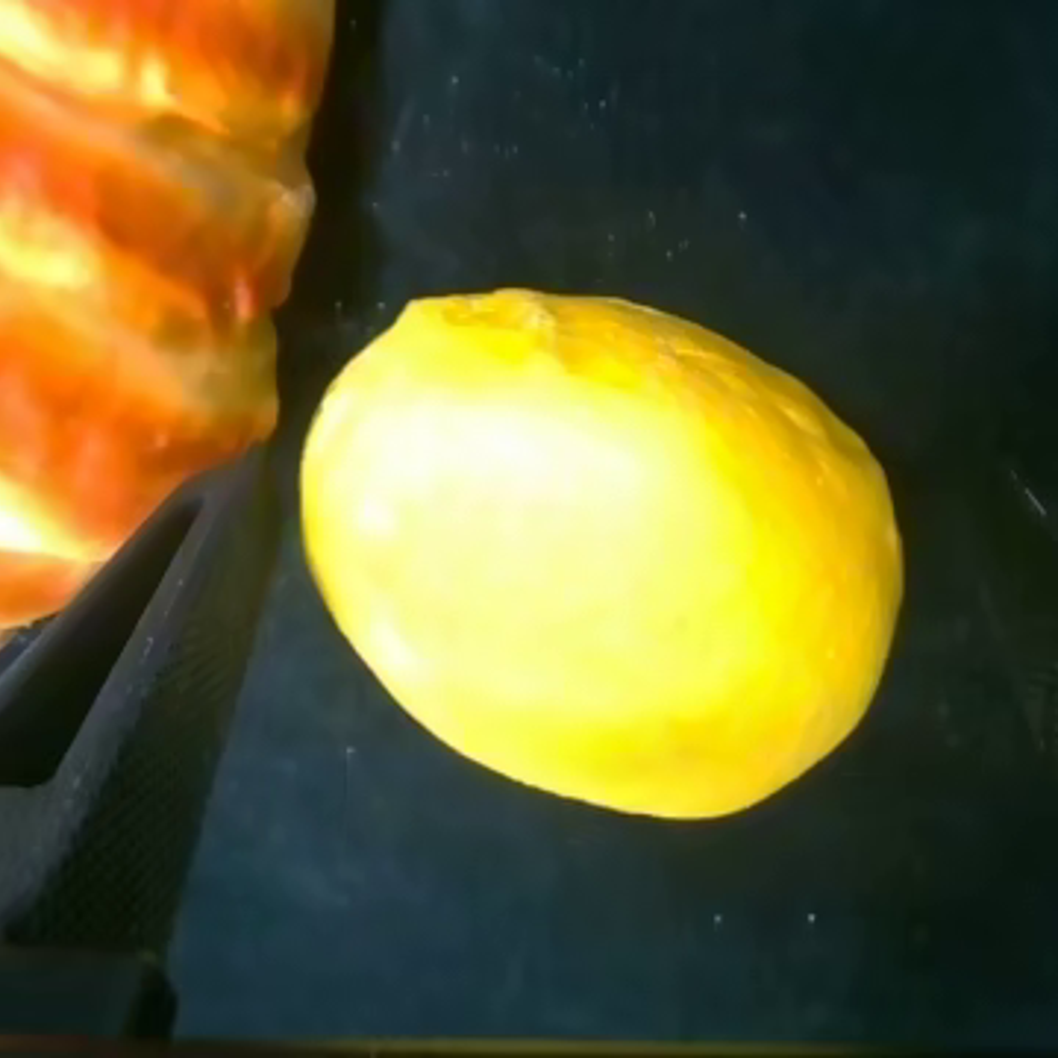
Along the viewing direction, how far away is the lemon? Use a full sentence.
From the look of it, the lemon is 4.1 inches from the camera.

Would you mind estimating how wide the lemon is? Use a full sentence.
Side to side, the width of the lemon is about 2.9 inches.

